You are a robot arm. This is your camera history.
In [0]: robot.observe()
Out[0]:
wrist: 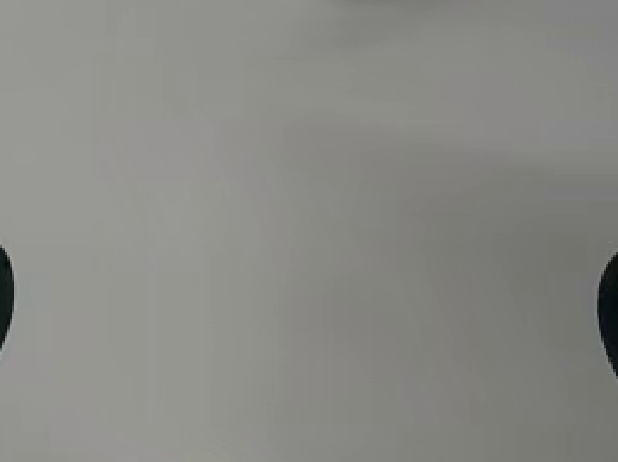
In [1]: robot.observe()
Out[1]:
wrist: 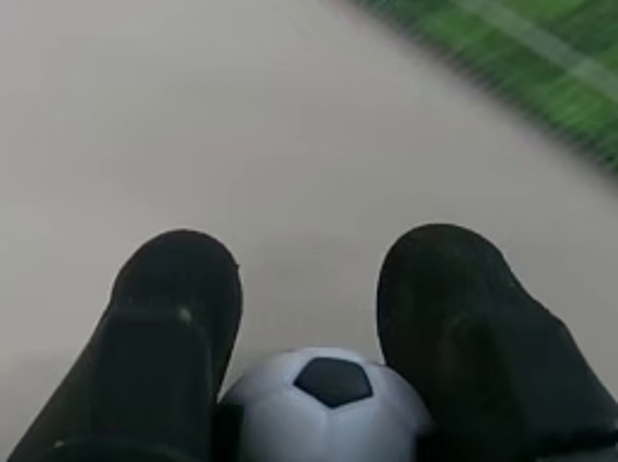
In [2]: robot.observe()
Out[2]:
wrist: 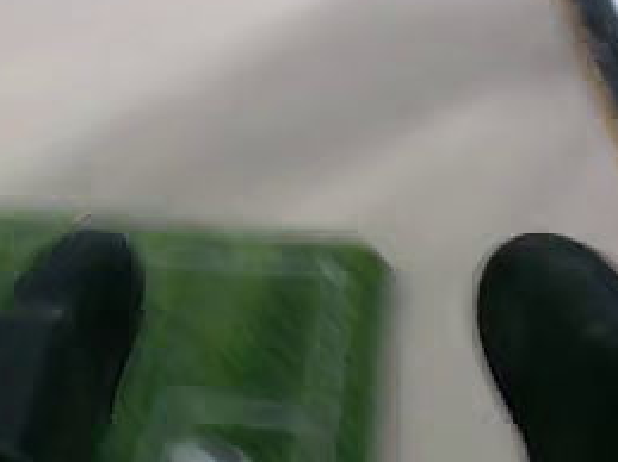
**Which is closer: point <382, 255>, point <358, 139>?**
point <382, 255>

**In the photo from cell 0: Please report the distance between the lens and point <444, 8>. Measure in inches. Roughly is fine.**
9

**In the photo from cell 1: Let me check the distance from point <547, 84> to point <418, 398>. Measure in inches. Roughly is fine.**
3

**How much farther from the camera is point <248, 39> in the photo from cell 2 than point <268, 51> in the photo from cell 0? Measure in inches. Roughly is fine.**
5

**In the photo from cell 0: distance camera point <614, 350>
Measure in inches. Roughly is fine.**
4

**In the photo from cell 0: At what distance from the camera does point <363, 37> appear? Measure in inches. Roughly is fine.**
9

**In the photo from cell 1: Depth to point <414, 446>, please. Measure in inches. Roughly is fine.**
3

